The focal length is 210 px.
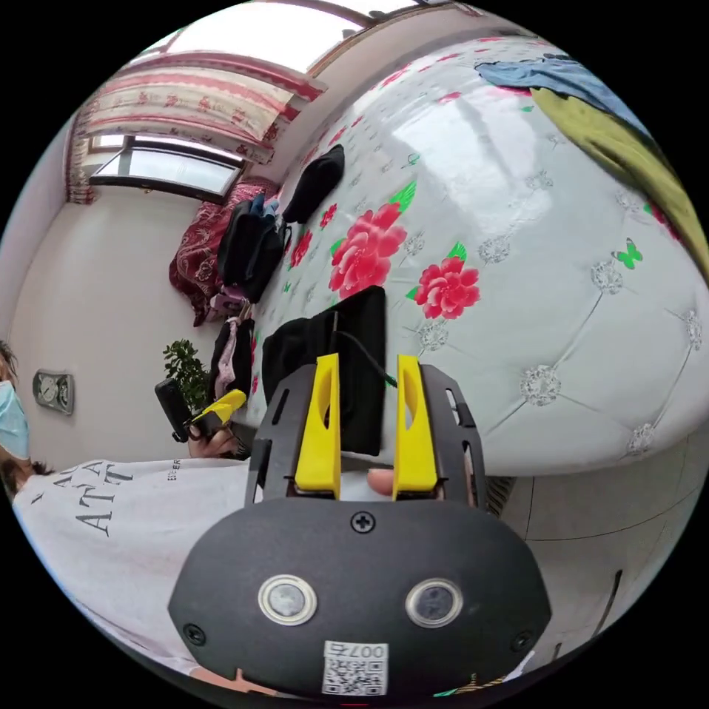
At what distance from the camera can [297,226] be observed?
0.771 m

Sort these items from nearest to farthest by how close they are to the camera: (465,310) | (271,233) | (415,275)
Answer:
(465,310) < (415,275) < (271,233)

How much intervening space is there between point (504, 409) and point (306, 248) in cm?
68.8

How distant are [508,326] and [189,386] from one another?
140.6 cm

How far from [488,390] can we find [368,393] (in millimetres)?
157

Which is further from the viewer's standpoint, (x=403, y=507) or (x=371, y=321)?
(x=371, y=321)

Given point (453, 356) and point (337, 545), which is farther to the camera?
point (453, 356)

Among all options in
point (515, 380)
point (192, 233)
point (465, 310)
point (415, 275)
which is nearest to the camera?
point (515, 380)

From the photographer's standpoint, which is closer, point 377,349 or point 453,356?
point 453,356

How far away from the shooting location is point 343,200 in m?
0.496

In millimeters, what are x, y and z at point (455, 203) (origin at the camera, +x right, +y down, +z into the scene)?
(142, -215, 229)

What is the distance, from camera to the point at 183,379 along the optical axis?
1031 millimetres

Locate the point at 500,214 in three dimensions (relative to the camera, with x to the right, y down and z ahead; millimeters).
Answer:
(174, -169, 179)

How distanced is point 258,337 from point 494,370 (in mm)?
908

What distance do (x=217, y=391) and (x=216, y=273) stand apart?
3.188ft

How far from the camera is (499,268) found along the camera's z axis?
181 mm

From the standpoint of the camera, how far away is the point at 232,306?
137.4 cm

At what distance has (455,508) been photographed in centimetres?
4.3

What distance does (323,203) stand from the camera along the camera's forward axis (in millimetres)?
607

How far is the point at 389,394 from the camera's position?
26.7 cm

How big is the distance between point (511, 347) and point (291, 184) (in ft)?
5.605

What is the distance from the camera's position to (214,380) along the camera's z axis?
30.65 inches

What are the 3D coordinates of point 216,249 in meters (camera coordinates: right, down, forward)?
(-0.993, -0.762, 1.202)
